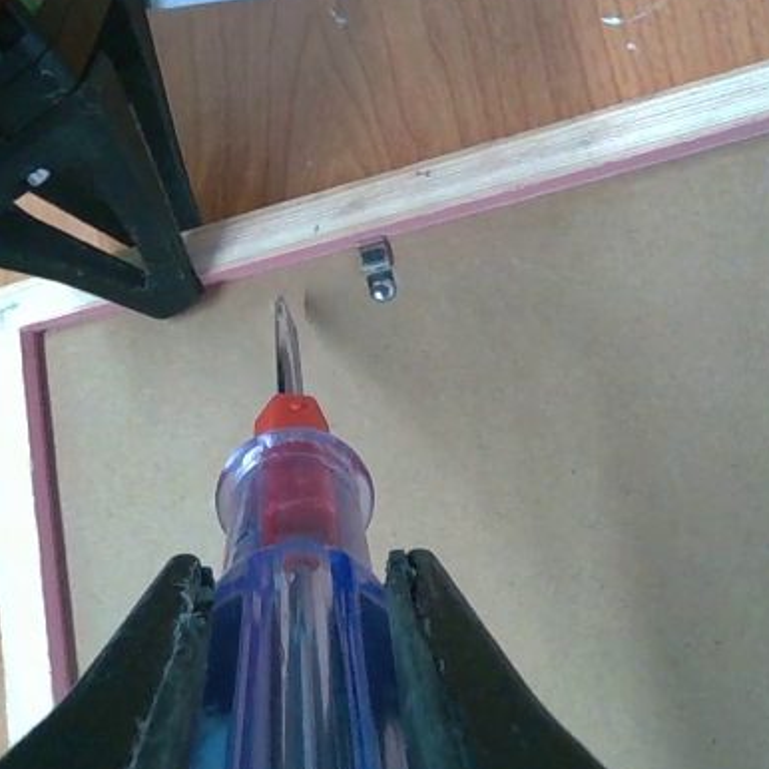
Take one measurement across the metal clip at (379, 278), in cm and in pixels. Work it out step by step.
Real size ≈ 1.9 cm
Edge pixels: (374, 239), (383, 302)
Apparent size = √((383 - 374)² + (302 - 239)²) = 64 px
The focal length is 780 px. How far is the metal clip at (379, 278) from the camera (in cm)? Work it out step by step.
Distance from the camera = focal length · real size / apparent size = 780 · 1.9 / 64 = 23.2 cm
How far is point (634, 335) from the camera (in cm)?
20.3
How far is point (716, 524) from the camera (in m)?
0.187
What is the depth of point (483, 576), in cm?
19.9
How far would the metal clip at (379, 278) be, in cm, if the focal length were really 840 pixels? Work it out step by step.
Distance from the camera = focal length · real size / apparent size = 840 · 1.9 / 64 = 24.9 cm
